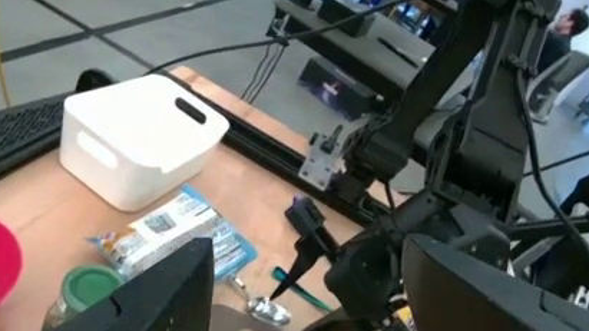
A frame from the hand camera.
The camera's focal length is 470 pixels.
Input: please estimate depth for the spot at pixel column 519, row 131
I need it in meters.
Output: 0.429
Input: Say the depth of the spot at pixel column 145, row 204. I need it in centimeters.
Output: 54.5
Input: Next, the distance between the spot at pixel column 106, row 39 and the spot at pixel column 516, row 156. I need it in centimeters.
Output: 285.0
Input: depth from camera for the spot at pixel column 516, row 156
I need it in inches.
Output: 16.4
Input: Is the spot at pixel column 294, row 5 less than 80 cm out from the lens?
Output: Nope.
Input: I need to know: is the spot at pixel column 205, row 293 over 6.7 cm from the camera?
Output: Yep.
